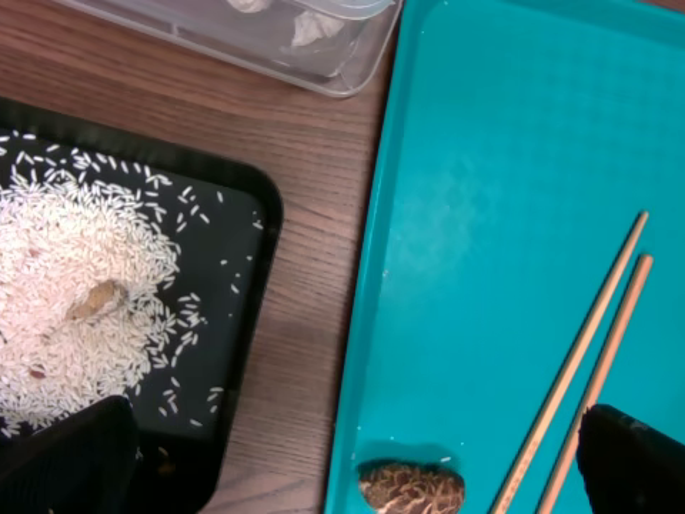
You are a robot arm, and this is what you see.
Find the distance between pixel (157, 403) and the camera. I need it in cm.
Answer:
26.7 cm.
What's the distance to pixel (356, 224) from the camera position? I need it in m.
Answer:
0.285 m.
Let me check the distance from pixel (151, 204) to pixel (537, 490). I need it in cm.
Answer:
30.0 cm.
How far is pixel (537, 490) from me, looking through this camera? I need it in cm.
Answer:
29.7 cm.
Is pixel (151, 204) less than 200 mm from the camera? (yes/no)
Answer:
No.
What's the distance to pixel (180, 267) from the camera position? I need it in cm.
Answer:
26.8 cm.
